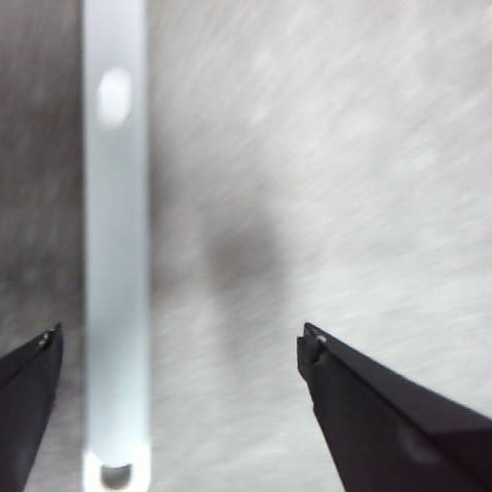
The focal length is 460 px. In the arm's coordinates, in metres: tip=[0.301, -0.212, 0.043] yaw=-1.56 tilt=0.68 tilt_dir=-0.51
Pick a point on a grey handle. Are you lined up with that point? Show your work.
Grey handle: pixel (115, 247)
Spot straight below the gripper: (150, 342)
Offset right in the image ≈ -0.014 m
Offset up in the image ≈ 0.032 m
Image right, in the arm's axes = (cos(yaw), sin(yaw)) = (cos(-1.56), sin(-1.56)) = (0.011, -1.000)
Image up, in the arm's axes = (-sin(yaw), cos(yaw)) = (1.000, 0.011)
Move = offset right × image right + offset up × image up = -0.014 × (0.011, -1.000) + 0.032 × (1.000, 0.011) = (0.032, 0.014) m
Goal = tip + move = (0.301, -0.212) + (0.032, 0.014) = (0.333, -0.198) m
Length of the move = √(0.032² + 0.014²) = 0.035 m
Lined up (within 0.02 m)? 0.035 ≥ 0.02, so no
